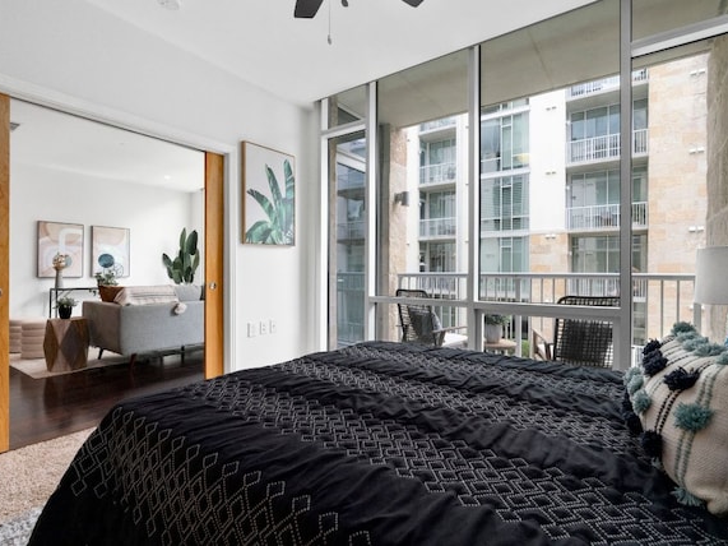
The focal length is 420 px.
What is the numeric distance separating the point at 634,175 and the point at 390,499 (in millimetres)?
2735

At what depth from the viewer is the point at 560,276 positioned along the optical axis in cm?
301

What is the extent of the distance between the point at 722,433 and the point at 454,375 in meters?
0.90

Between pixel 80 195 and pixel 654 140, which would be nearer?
pixel 654 140

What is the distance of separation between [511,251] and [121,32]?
3.11 meters

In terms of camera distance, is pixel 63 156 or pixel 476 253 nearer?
pixel 476 253

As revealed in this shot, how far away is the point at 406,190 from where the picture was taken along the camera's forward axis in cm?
376

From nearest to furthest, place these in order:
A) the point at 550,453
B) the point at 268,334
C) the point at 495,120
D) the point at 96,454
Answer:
the point at 550,453 → the point at 96,454 → the point at 495,120 → the point at 268,334

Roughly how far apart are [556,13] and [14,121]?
530 cm

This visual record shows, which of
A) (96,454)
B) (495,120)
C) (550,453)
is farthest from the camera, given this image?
(495,120)

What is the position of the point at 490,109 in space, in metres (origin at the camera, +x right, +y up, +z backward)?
(0.99, 1.29, -3.26)

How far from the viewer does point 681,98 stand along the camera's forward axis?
8.50 ft

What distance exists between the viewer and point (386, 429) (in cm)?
108

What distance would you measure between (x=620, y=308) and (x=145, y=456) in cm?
272

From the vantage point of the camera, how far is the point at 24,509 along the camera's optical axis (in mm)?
1843

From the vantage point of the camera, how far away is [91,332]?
4730mm

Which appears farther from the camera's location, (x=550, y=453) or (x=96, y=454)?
(x=96, y=454)

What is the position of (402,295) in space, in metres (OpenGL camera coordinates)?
(0.34, -0.20, -3.73)

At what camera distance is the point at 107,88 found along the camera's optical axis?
2.74 m

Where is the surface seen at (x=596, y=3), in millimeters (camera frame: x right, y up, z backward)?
(1518, 1763, -2706)

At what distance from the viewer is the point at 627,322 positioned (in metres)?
2.62

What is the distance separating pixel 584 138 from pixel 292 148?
8.37 ft

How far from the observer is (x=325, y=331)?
420cm
